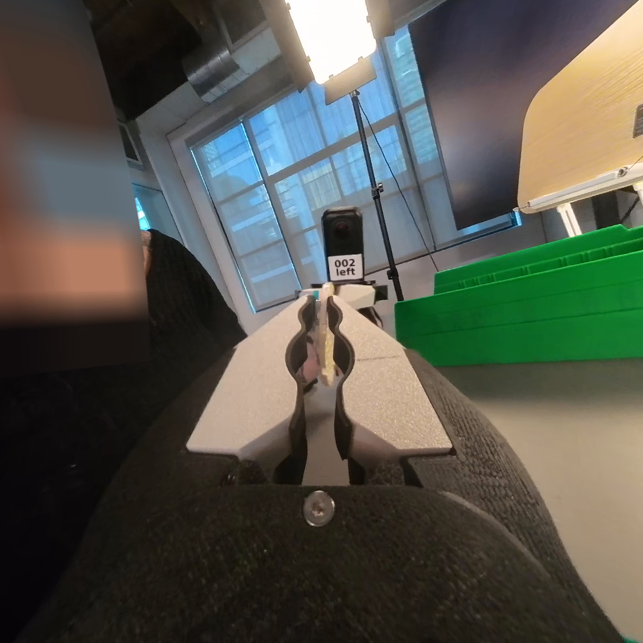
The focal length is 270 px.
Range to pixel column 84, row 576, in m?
0.045 m

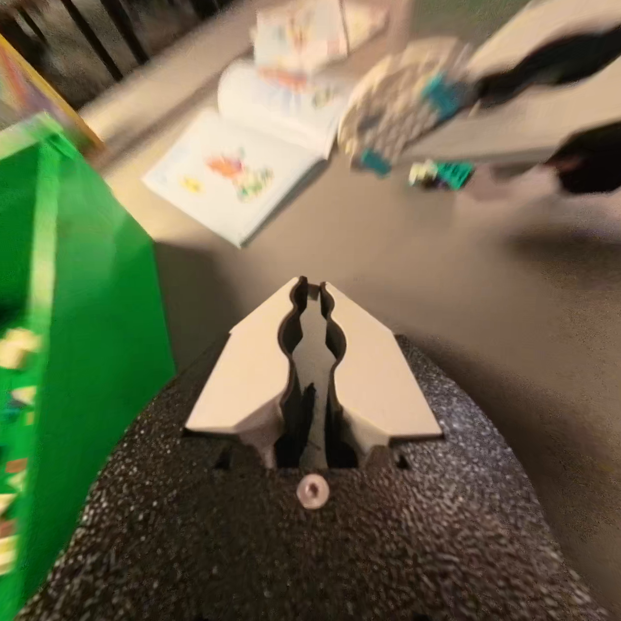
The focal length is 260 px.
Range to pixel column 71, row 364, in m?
0.108 m

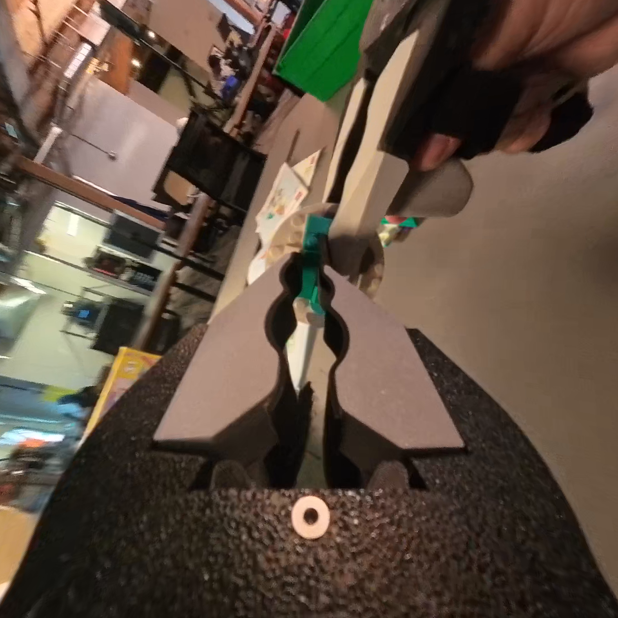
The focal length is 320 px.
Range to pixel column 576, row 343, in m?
0.144 m

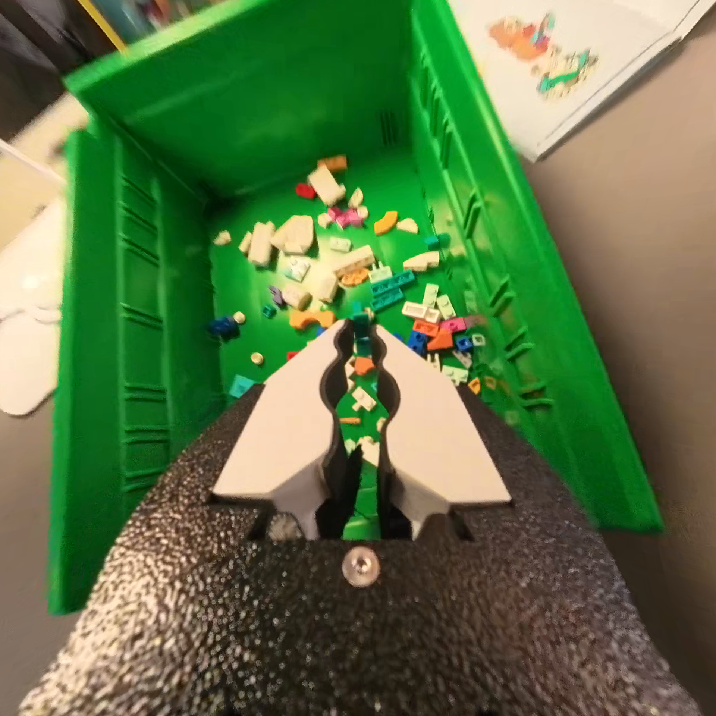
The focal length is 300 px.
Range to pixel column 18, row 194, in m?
0.332 m

